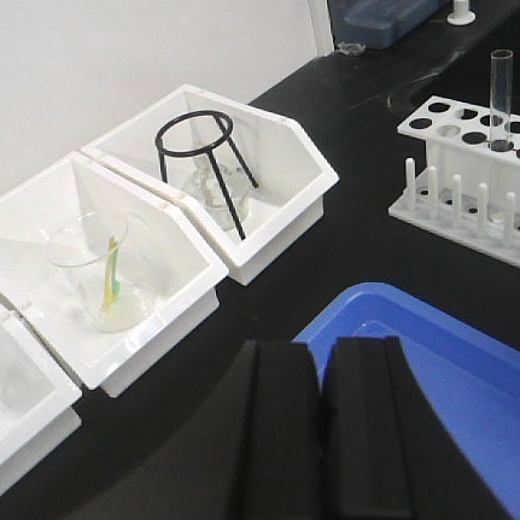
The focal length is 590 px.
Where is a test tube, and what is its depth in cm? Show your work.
Location: (501, 58)
Edges: (499, 151), (502, 50)
Size in pixels = sqrt((502 - 499)**2 + (151 - 50)**2) = 101 px
Physical size ~ 9.3 cm
Distance = focal length * physical size / size in pixels = 590 * 9.3 / 101 = 54.3 cm
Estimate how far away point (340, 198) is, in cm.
69.1
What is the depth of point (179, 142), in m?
0.704
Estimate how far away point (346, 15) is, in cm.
92.7
